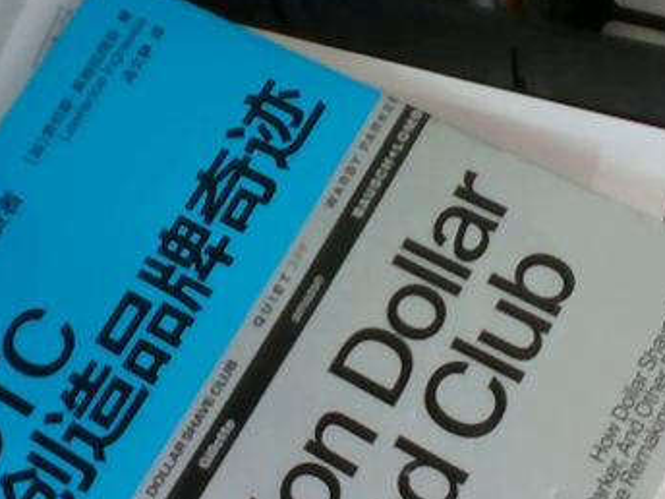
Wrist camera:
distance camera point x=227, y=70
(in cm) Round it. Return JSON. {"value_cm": 38}
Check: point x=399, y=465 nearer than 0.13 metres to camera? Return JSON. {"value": false}
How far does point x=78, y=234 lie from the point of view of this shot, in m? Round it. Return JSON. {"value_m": 0.37}
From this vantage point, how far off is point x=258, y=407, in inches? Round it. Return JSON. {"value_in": 13}
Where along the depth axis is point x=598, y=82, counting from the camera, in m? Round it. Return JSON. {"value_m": 0.36}
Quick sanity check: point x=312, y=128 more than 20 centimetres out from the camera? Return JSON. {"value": true}
